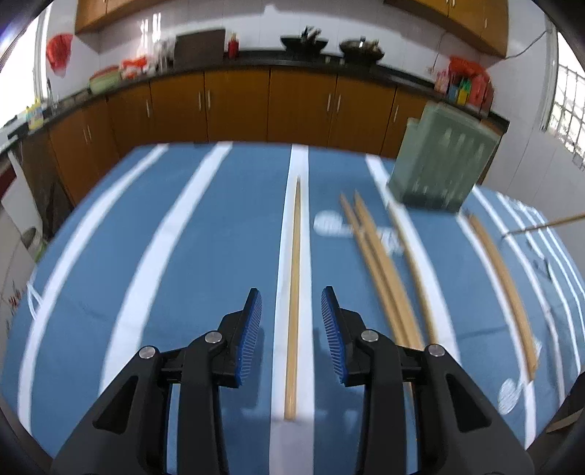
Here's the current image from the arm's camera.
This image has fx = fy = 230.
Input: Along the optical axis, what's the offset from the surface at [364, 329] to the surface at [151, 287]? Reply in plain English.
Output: Something like 8.2cm.
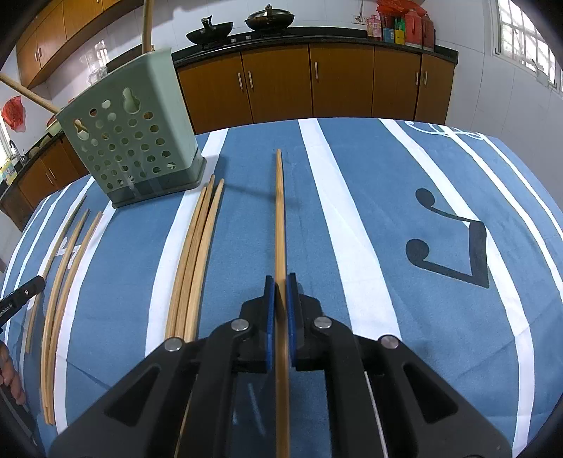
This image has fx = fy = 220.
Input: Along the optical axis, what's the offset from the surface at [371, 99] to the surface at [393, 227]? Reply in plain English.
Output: Something like -101.6cm.
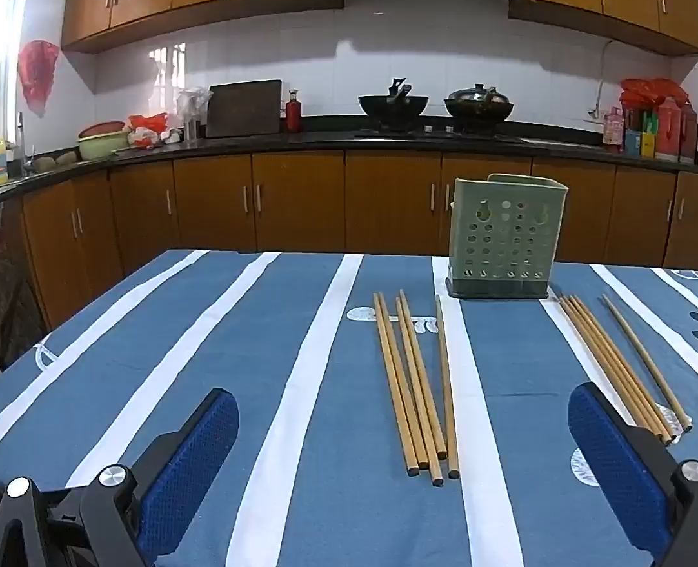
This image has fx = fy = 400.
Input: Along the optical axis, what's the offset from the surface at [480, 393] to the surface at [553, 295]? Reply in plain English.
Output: Something like 16.8cm.
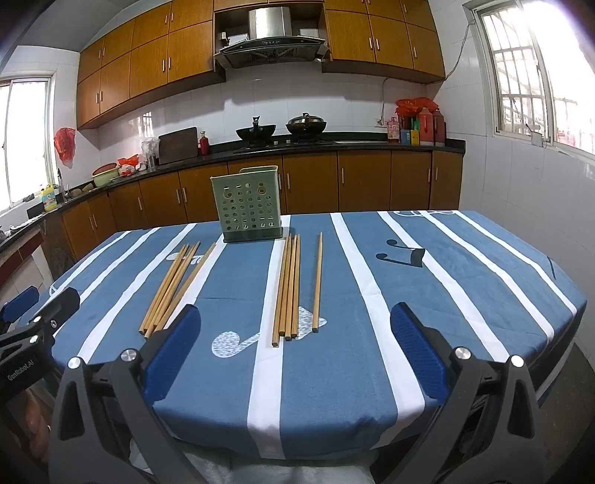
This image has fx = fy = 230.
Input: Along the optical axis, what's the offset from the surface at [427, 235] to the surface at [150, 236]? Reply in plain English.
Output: Something like 10.5cm.
